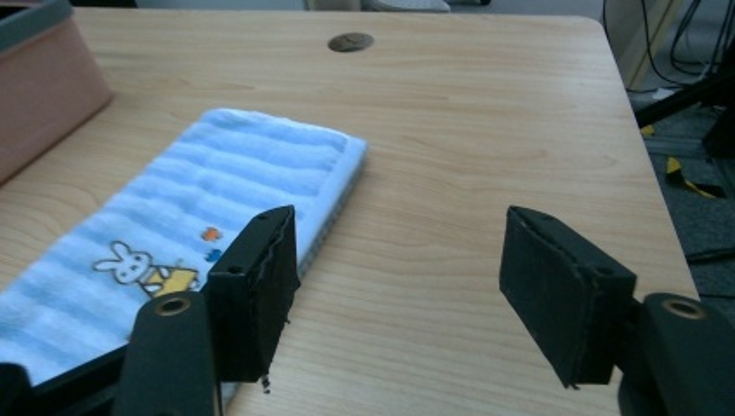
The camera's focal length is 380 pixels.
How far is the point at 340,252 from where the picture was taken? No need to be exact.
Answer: The z-distance from the camera to the point at 340,252 is 21 cm.
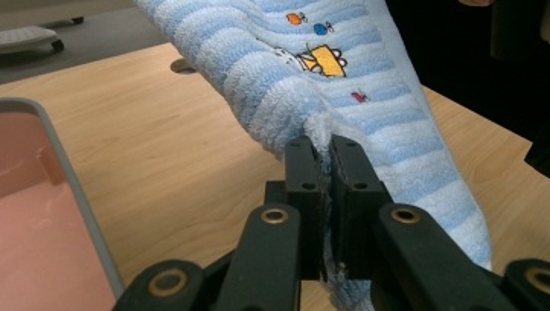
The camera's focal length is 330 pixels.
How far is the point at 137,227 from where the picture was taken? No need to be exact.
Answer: The z-distance from the camera to the point at 137,227 is 29 cm.
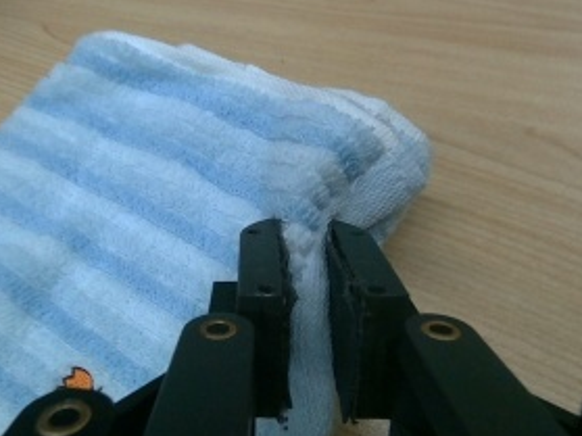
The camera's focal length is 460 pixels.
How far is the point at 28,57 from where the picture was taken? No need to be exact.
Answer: The z-distance from the camera to the point at 28,57 is 19 cm.
